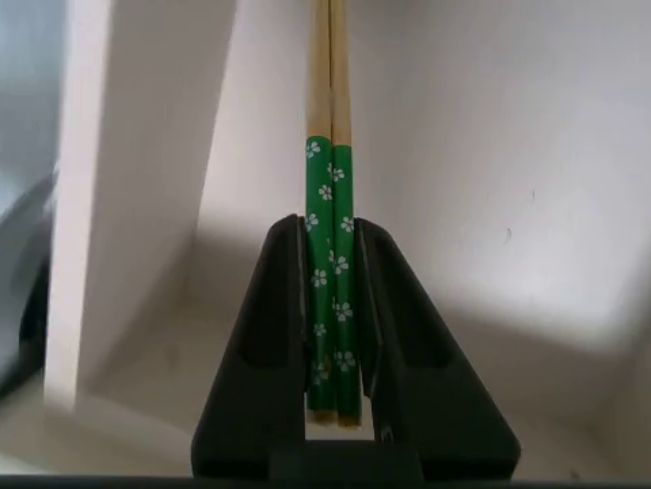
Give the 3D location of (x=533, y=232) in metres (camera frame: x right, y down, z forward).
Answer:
(0.142, -0.008, 0.315)

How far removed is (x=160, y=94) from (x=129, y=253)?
84 millimetres

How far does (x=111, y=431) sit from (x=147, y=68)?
18.3 cm

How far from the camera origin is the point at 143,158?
8.45 inches

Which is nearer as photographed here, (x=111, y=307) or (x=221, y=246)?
(x=111, y=307)

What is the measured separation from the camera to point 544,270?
1.043 ft

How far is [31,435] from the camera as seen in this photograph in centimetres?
21.2

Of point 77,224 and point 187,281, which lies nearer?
point 77,224

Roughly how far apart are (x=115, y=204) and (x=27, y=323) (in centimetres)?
47.0

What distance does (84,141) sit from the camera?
0.563ft

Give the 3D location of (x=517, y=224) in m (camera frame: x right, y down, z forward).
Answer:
(0.131, -0.014, 0.315)

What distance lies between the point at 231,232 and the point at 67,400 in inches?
6.08

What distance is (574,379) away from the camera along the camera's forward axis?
1.092ft

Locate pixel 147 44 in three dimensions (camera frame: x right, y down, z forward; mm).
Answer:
(-79, -88, 189)

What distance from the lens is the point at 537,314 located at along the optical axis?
0.322 m

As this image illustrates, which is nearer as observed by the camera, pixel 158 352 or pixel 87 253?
pixel 87 253

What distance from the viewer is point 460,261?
319 mm

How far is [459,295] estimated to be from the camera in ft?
1.063

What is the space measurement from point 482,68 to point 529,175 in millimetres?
77

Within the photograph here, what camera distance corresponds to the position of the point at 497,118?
0.294 metres

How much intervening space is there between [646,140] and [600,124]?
0.098ft
